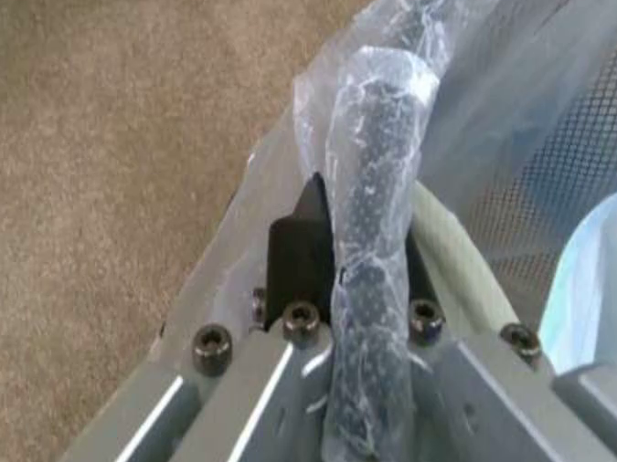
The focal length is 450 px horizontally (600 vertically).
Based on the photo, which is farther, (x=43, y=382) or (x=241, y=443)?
(x=43, y=382)

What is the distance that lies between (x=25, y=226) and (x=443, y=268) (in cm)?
39.5

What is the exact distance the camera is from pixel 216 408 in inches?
2.99

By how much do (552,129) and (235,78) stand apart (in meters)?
0.363

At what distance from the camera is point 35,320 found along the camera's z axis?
0.364m

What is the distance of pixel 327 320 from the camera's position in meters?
0.100

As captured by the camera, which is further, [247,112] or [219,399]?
[247,112]

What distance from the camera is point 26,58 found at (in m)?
0.444

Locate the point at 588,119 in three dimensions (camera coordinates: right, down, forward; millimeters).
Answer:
(117, -35, 189)

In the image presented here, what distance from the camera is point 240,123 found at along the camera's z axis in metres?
0.473

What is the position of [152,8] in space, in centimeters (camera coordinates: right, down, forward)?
(-18.0, -19.2, 50.0)

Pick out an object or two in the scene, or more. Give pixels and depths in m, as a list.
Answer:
- crinkly plastic bag (439, 46): 0.107 m

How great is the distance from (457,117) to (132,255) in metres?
0.320

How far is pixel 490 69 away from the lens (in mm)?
159

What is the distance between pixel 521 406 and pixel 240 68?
18.36 inches

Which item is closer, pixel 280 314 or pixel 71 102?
pixel 280 314

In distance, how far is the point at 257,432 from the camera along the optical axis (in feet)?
0.245

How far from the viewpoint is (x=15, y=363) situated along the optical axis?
13.76 inches
